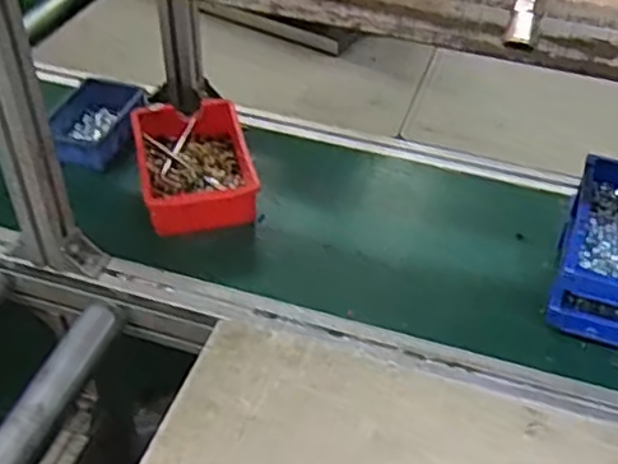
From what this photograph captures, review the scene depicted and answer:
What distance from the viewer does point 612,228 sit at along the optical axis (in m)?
0.778

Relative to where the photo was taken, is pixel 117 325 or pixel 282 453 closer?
pixel 282 453

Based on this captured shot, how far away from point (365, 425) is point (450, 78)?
646 millimetres

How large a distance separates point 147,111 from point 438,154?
0.394m

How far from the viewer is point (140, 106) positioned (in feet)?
3.330

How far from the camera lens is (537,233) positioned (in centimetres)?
92.1

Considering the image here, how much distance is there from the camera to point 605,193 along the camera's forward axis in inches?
31.57

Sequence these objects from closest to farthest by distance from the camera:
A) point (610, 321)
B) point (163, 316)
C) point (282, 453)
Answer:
point (282, 453) → point (610, 321) → point (163, 316)

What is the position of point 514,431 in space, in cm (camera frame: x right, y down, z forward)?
(19.4, 18.9, 71.5)

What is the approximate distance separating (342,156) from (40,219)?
1.351ft

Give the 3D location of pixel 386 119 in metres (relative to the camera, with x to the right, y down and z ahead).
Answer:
(0.113, -0.164, 1.106)

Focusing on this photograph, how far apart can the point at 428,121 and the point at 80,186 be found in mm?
489

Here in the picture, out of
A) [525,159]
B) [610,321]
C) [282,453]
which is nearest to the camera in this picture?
[282,453]

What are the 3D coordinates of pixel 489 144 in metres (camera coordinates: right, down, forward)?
(0.252, -0.121, 1.053)

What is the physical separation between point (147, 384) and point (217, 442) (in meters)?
0.387

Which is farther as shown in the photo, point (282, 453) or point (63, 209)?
point (63, 209)

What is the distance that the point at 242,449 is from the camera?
0.699m

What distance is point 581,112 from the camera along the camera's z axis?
1.067m

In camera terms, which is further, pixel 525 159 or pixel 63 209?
pixel 525 159

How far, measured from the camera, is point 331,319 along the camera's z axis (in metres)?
0.829

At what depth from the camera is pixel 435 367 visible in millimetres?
780

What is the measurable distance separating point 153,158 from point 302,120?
22.8 centimetres

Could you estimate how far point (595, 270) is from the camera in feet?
2.427
